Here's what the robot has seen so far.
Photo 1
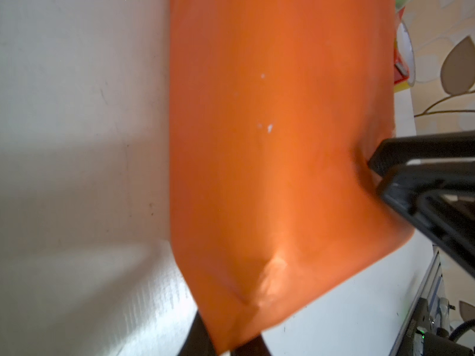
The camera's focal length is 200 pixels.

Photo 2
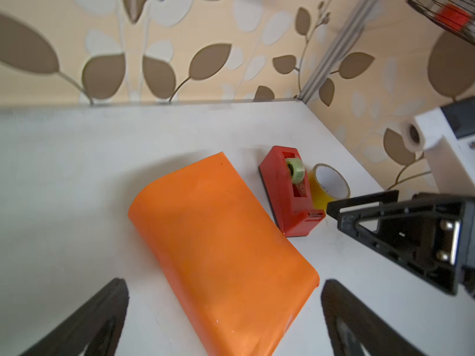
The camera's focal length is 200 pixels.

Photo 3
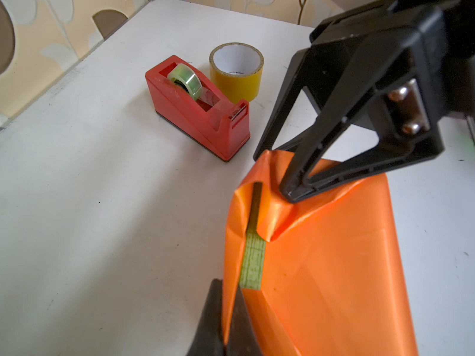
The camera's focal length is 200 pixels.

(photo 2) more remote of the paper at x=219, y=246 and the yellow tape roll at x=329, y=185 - the yellow tape roll
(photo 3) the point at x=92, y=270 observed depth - 8.2 inches
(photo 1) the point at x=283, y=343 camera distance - 6.7 inches
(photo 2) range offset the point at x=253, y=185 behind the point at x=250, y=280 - 7.2 inches
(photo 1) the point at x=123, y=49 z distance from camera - 4.1 inches
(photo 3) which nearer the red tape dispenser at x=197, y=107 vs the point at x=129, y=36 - the red tape dispenser at x=197, y=107
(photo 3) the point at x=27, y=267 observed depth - 8.0 inches
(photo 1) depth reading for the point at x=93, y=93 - 3.7 inches
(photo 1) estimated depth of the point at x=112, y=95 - 3.9 inches
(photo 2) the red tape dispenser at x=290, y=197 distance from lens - 13.6 inches
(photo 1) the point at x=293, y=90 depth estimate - 2.5 inches
